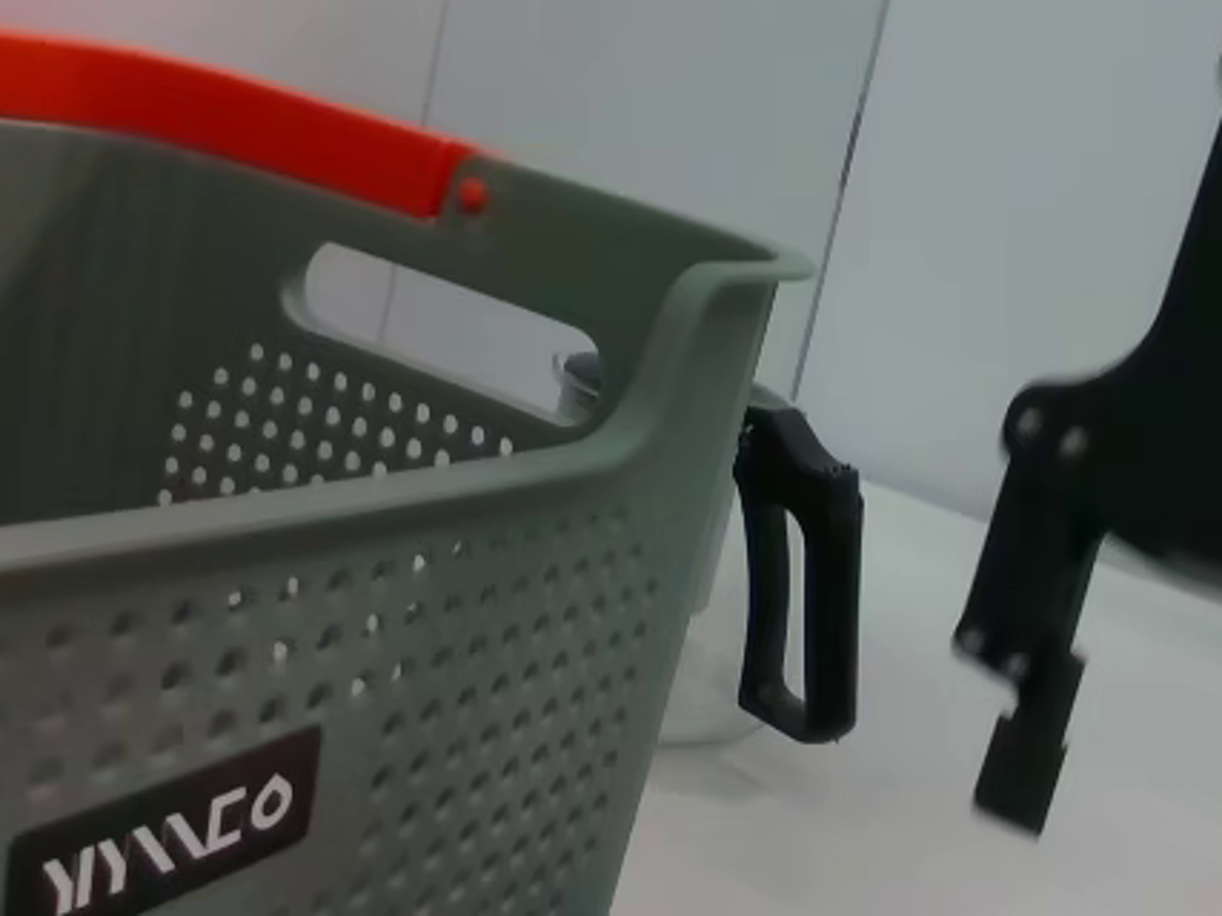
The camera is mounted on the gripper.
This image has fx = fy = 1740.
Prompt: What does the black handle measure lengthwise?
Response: 11 cm

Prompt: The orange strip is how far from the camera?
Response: 49 cm

